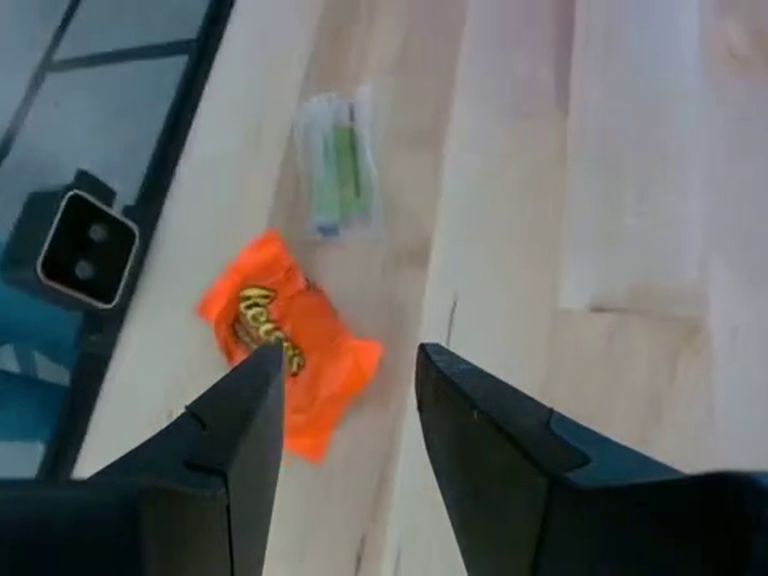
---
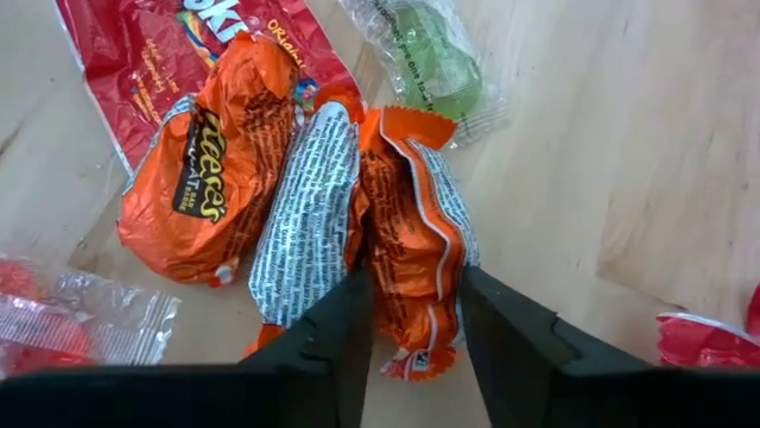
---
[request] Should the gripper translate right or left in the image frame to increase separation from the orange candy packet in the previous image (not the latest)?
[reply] right
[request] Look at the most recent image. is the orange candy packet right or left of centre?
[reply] left
